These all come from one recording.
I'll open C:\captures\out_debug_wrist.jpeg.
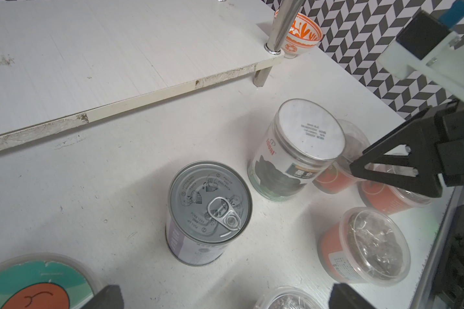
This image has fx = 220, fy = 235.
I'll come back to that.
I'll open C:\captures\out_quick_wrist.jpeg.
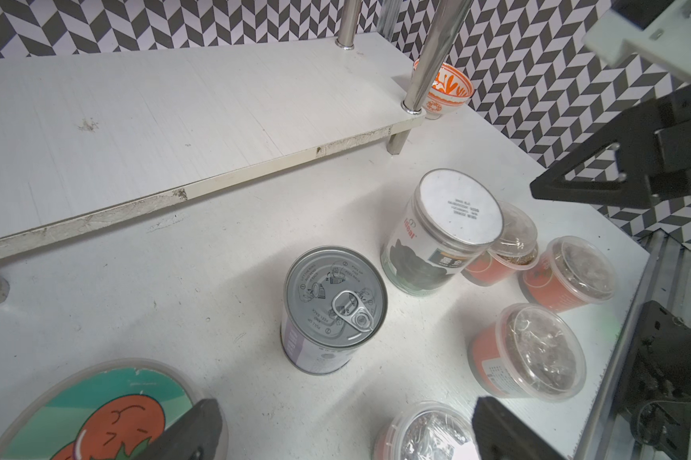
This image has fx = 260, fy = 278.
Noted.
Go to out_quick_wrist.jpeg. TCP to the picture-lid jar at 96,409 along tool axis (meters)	0.017
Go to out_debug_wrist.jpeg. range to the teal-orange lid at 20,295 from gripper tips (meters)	0.116
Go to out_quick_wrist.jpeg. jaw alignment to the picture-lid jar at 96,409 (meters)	0.110 left, 0.029 down
